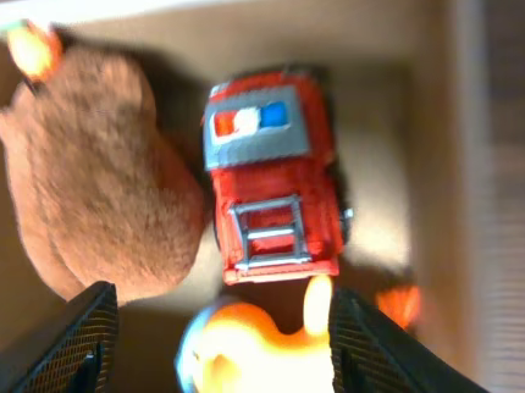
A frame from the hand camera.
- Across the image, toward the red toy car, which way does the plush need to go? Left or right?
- Right.
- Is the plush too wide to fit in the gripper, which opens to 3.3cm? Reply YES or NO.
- YES.
